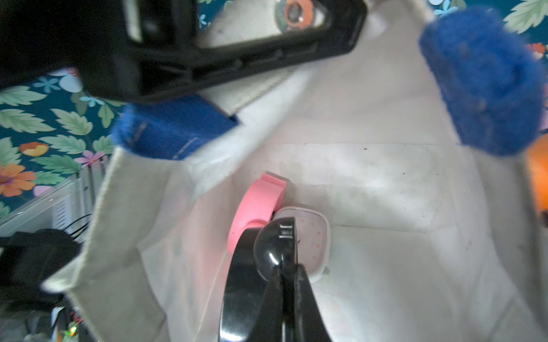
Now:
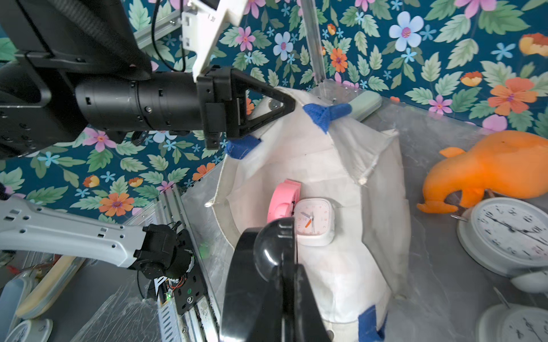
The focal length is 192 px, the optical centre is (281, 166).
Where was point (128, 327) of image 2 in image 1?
out of view
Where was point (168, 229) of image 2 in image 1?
[59, 239]
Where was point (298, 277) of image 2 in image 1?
on the gripper
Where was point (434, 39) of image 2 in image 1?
out of view
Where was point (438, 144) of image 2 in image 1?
hidden
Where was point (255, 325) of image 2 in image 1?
on the gripper
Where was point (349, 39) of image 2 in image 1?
out of view
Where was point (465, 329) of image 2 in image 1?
out of view
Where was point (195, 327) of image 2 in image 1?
out of view
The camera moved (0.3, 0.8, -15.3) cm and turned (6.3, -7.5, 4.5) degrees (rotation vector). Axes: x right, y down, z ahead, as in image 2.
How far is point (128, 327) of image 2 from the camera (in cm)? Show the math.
Match in image 1: out of view, so can't triangulate
Depth ~ 46.1 cm
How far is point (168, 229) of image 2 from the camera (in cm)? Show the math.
Match in image 1: (59, 239)
Lens distortion: small
With the camera's turn undone = (59, 239) rotated by (-6.3, 7.5, -4.5) degrees = (108, 268)
Shift in x = 108 - 168 = -60 px
Pixels from centre = 108 - 281 = -173 px
Depth = (focal length * move right - pixels from centre * move ahead) / shift = (192 * 0.3 - (-173) * (-15.3)) / (-60) = (57.6 - 2646.9) / (-60) = -2589.3 / (-60) = 43.2 cm
